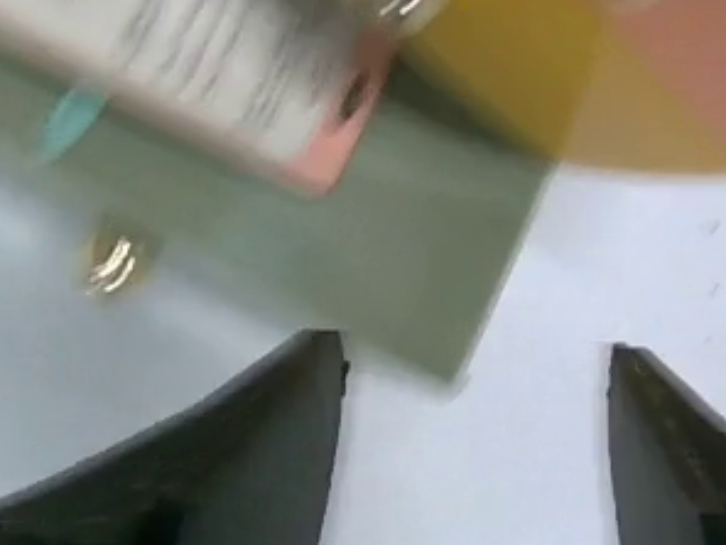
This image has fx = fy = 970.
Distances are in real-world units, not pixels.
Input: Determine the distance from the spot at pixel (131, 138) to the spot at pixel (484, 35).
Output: approx. 134 millimetres
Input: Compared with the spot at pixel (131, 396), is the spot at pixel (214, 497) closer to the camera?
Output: yes
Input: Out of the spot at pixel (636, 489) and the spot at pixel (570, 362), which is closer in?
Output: the spot at pixel (636, 489)
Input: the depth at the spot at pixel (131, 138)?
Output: approx. 341 millimetres
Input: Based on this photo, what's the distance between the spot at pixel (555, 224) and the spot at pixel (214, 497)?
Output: approx. 380 millimetres
